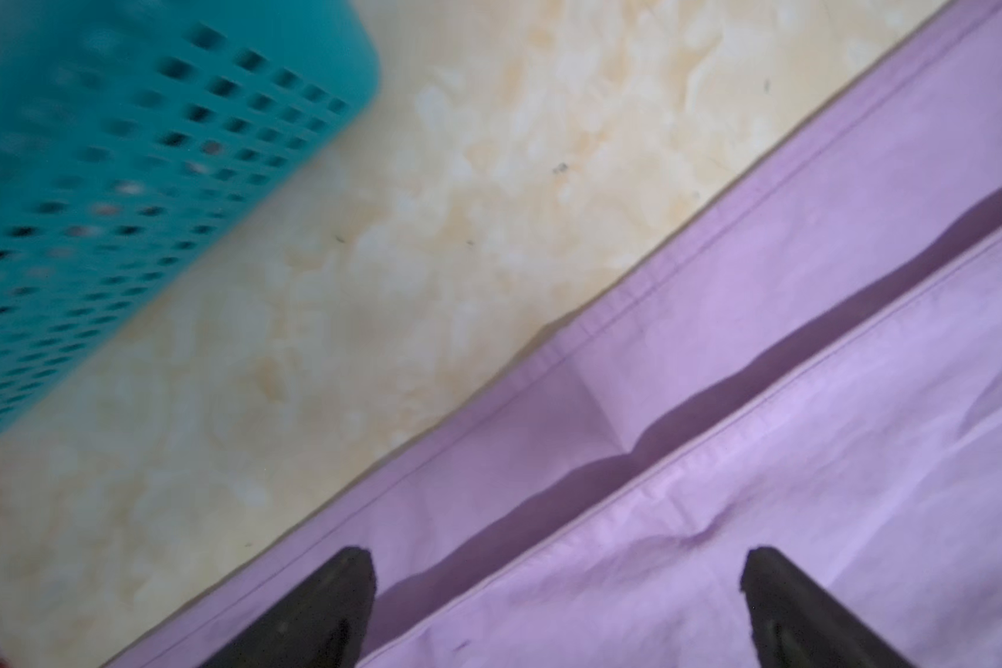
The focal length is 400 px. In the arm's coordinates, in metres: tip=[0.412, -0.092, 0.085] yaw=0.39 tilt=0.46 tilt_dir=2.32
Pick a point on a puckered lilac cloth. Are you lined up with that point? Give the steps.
Puckered lilac cloth: pixel (834, 387)
Spot straight below the gripper: (579, 476)
Error right in the picture ≈ 0.089 m
Error up in the picture ≈ 0.036 m
Picture right, in the arm's axes = (cos(yaw), sin(yaw)) = (cos(0.39), sin(0.39)) = (0.925, 0.380)
Picture up, in the arm's axes = (-sin(yaw), cos(yaw)) = (-0.380, 0.925)
Move = error right * picture right + error up * picture up = 0.089 * (0.925, 0.380) + 0.036 * (-0.380, 0.925) = (0.069, 0.067) m
Target = tip + move = (0.412, -0.092) + (0.069, 0.067) = (0.481, -0.025) m
Length of the move = sqrt(0.069^2 + 0.067^2) = 0.096 m
Lined up (within 0.02 m)? 0.096 >= 0.02, so no
